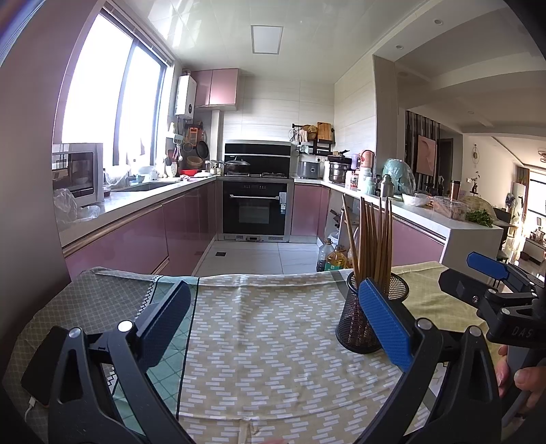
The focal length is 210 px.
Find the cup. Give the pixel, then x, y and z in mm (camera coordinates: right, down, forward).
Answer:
(357,318), at (106, 124, 234)

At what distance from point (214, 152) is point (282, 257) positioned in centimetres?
169.6

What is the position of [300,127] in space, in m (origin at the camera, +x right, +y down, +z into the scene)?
(0.368, -1.299, 2.703)

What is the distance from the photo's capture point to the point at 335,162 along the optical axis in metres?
2.124

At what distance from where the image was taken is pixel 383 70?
147.1cm

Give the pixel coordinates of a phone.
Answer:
(43, 369)

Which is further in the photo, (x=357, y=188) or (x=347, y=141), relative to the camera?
(x=347, y=141)

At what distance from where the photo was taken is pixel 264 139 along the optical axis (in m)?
2.767

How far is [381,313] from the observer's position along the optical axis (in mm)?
83

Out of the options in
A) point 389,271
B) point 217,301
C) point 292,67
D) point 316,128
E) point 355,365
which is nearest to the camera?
point 355,365

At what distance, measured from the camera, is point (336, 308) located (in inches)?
13.27

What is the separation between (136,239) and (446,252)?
4.114 ft

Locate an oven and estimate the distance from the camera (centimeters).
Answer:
[256, 212], 248.4 centimeters

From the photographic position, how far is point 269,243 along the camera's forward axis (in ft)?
8.424

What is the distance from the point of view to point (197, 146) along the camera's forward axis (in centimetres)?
258.6

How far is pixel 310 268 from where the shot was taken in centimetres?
199.3

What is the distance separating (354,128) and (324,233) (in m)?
1.266

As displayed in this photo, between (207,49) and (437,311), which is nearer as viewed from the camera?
(437,311)

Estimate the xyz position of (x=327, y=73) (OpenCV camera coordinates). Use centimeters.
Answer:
(71.4, -197.4, 223.2)

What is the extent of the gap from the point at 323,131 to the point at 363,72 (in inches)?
44.61
